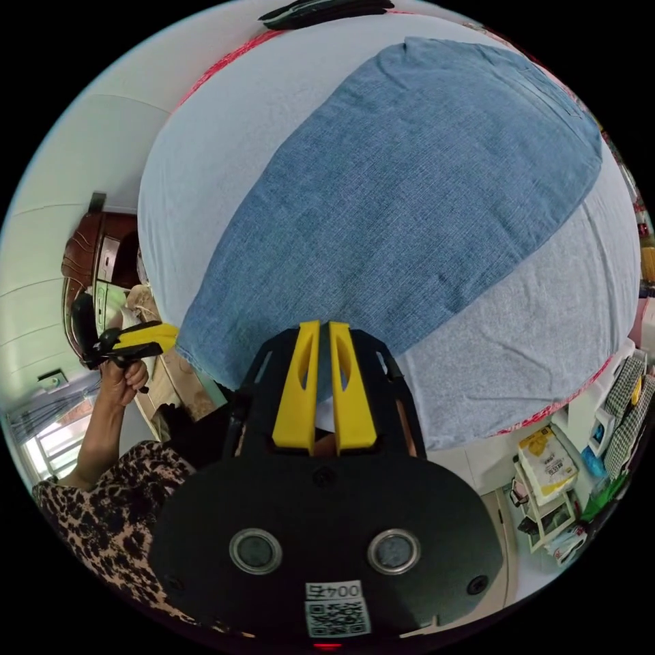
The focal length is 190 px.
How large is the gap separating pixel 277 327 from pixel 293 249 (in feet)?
0.291

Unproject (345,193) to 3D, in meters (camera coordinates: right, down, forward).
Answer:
(0.015, -0.129, 0.148)

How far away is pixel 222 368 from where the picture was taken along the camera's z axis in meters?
0.268

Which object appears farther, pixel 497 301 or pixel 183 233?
pixel 183 233

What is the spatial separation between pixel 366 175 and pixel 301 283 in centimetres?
12.3

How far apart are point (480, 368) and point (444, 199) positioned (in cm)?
16.3

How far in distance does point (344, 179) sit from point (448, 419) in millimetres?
268

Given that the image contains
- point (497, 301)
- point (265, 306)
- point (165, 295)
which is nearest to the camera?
point (497, 301)

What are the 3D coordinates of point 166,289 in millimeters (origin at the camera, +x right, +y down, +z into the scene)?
(-315, -86, 285)

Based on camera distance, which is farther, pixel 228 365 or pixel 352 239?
pixel 228 365

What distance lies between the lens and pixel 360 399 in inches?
2.87

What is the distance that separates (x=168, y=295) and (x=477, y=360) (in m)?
0.486

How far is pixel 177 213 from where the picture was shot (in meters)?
0.233

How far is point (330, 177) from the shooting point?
0.484 ft

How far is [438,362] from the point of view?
0.169 meters

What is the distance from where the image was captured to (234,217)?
0.195m

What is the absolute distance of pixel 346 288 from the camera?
0.171 m

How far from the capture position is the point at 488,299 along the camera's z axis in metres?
0.142

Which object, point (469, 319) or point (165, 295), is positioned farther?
point (165, 295)

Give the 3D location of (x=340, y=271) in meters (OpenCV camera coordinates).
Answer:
(0.011, -0.057, 0.168)

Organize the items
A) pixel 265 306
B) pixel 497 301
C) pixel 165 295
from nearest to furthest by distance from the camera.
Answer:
1. pixel 497 301
2. pixel 265 306
3. pixel 165 295

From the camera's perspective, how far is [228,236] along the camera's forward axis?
207mm

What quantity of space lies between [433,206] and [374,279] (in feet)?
0.277
